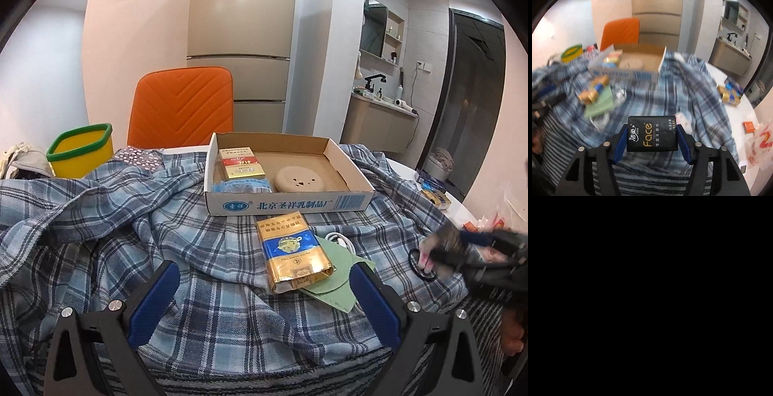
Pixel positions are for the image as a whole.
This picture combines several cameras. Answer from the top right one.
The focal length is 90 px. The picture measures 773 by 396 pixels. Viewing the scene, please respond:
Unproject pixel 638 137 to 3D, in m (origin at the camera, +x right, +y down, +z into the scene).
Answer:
(-0.016, 0.041, 0.101)

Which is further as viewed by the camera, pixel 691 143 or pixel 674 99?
pixel 674 99

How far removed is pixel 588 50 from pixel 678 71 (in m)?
3.020

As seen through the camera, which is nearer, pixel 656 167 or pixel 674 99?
pixel 656 167

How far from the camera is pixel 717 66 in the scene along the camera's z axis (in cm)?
105.1

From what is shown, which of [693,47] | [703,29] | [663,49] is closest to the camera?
[663,49]

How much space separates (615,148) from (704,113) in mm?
174

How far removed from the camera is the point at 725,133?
4.88 inches

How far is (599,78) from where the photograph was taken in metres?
0.216

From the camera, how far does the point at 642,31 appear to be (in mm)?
790

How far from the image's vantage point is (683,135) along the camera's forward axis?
89 mm

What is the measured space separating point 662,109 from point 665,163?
108 millimetres

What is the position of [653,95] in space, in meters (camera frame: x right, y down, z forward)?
(0.002, -0.014, 0.202)

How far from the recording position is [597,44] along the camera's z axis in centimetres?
132.5

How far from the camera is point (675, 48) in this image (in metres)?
0.918

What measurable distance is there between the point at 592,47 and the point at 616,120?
2.917 m

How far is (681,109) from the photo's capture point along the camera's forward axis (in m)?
0.183
